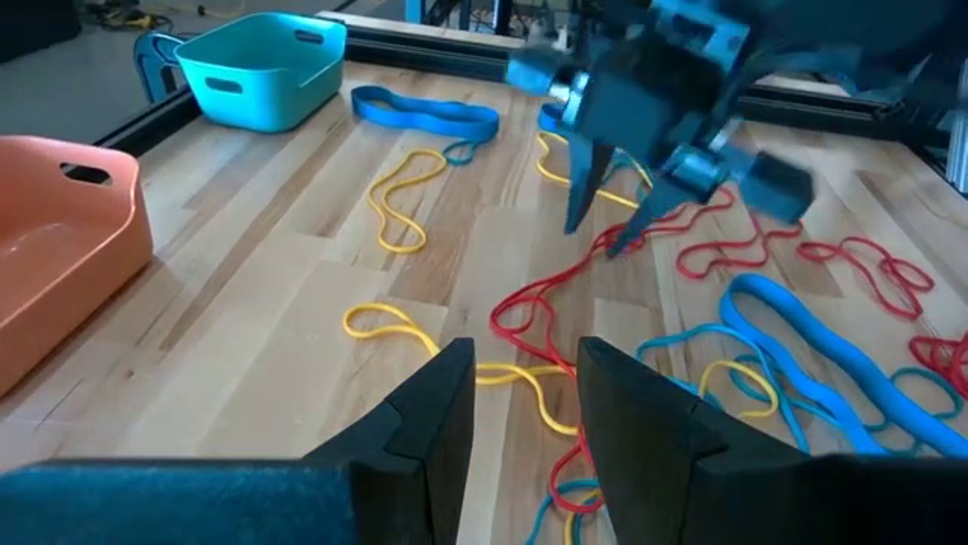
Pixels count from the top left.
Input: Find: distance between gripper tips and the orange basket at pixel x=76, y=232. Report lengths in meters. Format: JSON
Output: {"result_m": 0.334}
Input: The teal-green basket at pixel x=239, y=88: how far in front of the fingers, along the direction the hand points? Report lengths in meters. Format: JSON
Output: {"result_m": 0.331}
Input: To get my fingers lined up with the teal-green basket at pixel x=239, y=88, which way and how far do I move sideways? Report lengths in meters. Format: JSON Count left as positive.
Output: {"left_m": 0.215}
